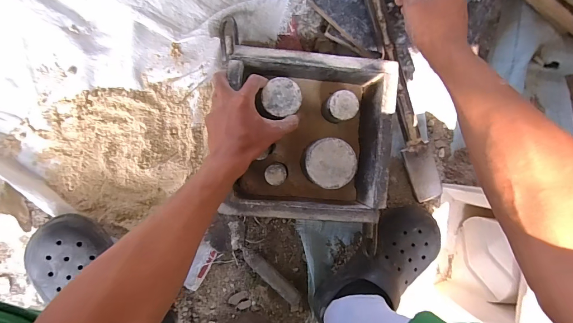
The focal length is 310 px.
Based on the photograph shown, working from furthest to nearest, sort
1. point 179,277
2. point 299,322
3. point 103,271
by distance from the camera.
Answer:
point 299,322 → point 179,277 → point 103,271

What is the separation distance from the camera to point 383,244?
0.521 metres

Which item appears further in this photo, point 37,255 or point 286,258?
point 286,258

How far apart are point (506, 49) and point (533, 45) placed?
0.142 feet

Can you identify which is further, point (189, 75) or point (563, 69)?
point (563, 69)

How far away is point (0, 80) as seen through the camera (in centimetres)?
49.2

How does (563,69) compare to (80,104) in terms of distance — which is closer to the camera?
(80,104)

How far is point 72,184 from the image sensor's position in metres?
0.508

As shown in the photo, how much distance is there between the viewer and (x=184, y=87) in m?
0.529

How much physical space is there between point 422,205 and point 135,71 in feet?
1.849

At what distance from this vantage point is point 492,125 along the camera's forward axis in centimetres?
26.6

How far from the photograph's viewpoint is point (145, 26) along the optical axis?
1.654 ft

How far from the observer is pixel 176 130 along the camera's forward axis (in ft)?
1.776

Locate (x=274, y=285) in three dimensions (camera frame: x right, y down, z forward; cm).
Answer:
(-2.1, 22.1, 55.8)

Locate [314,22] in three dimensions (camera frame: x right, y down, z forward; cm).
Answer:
(5.2, -25.6, 57.5)

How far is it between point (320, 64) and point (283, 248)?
0.334 meters

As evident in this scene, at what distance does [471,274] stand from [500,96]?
36.5 centimetres

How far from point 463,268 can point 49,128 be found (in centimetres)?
72.7

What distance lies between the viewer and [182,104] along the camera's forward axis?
536 millimetres

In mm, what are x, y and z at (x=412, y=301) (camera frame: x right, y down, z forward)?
(231, 255, 571)

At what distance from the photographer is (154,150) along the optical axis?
0.525 m

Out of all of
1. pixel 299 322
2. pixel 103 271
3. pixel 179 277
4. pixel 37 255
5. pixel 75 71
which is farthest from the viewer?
pixel 299 322

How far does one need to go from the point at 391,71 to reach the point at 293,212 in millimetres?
248
